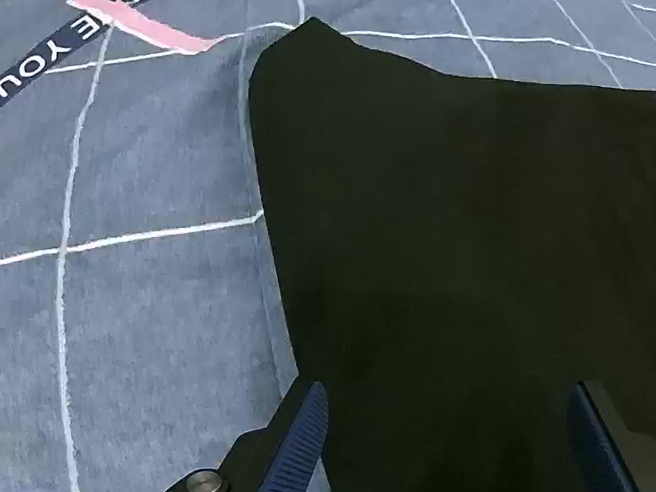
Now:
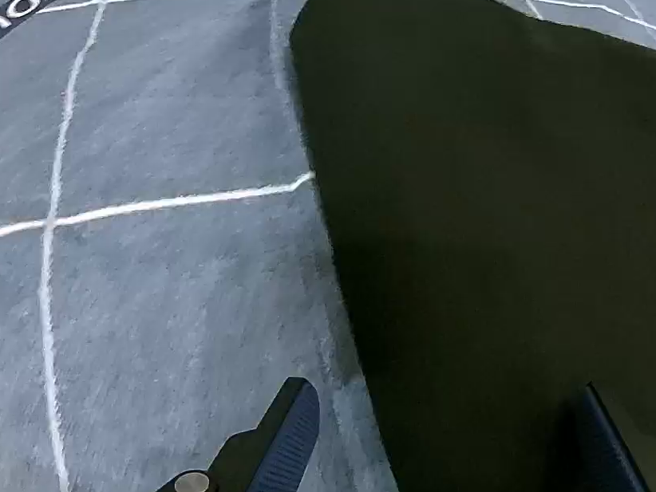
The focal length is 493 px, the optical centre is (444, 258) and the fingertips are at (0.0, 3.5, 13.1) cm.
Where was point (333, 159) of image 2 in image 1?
[276, 200]
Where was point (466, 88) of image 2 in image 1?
[387, 136]
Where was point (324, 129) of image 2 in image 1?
[274, 174]
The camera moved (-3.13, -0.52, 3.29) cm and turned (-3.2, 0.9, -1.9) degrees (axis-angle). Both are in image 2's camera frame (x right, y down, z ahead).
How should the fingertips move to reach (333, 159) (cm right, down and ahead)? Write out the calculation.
Match in image 1: (276, 200)
Lens distortion: too large to triangulate
Depth: about 14.9 cm
Right of the camera: about -3.5 cm
Down from the camera: about -3.1 cm
Offset = (right, down, depth) - fingertips = (-3.5, -3.1, 14.9) - (0.0, 3.5, 13.1) = (-3.5, -6.6, 1.8) cm
Would closing now pinch that exact spot? no
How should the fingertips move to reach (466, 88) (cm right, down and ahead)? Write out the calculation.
Match in image 1: (387, 136)
Lens distortion: small
Corrected for the turn = (387, 136) rotated by (3.2, -0.9, 1.9) degrees = (383, 104)
Disparity in x = 383 - 466 = -83 px
Pixels from centre = 383 - 444 = -61 px
Depth = (focal length * move right - pixels from centre * move ahead) / disparity = (493 * (-3.13) - (-61) * 3.29) / (-83) = (-1543.09 - (-200.69)) / (-83) = -1342.4 / (-83) = 16.2 cm
Right of the camera: about 0.7 cm
Down from the camera: about -5.8 cm
Offset = (right, down, depth) - fingertips = (0.7, -5.8, 16.2) - (0.0, 3.5, 13.1) = (0.7, -9.3, 3.1) cm
Would closing now pinch that exact spot? no
